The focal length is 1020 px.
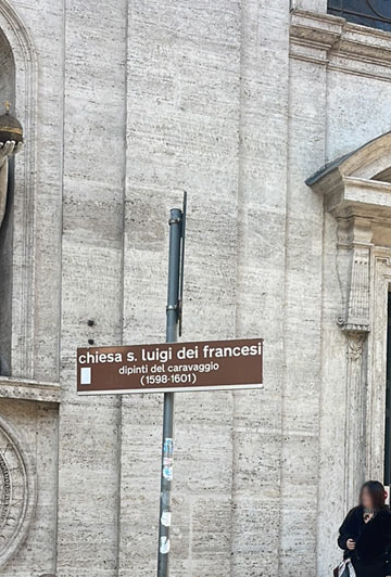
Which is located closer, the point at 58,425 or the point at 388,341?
the point at 58,425

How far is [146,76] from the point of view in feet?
32.6

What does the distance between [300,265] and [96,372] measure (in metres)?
5.38

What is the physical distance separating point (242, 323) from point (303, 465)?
1.55 metres

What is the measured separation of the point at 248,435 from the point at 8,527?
2.42m

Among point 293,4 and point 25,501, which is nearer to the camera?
point 25,501

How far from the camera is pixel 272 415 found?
389 inches

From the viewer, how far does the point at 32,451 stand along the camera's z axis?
9.19 metres

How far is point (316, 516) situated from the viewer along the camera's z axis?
1000 cm

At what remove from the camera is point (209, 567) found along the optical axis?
9420mm

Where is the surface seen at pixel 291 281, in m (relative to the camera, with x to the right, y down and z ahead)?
(0.97, -0.07, 10.31)

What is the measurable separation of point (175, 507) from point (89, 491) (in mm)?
823

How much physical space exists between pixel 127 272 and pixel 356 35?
12.4 ft

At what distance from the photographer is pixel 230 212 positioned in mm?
10030

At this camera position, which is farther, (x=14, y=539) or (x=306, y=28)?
(x=306, y=28)

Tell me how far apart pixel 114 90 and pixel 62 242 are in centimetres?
155

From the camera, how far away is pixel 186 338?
972cm

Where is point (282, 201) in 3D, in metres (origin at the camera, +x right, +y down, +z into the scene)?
(0.87, -0.87, 10.31)

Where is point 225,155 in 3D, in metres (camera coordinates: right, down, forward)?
(0.29, -1.29, 10.10)

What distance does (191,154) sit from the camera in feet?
32.8

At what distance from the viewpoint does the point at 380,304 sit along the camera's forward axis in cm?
1067
